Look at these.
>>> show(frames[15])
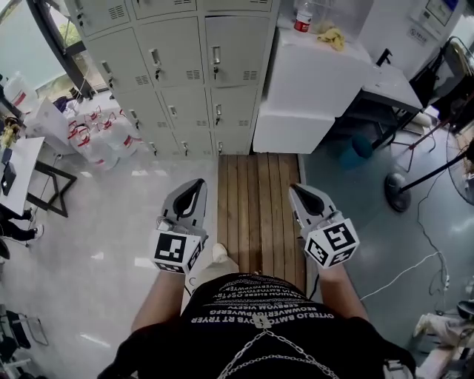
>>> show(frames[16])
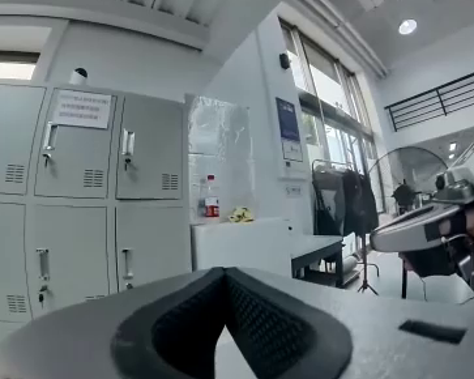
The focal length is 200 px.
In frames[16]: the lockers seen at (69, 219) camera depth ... 55 centimeters
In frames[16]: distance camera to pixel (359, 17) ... 334 centimeters
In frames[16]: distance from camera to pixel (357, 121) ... 384 centimeters
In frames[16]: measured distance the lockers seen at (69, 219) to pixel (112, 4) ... 161 centimeters
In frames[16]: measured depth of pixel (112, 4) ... 96 centimeters
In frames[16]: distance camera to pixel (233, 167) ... 106 centimeters
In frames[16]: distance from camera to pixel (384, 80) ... 482 centimeters
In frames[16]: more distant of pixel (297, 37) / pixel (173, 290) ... Pixel (297, 37)
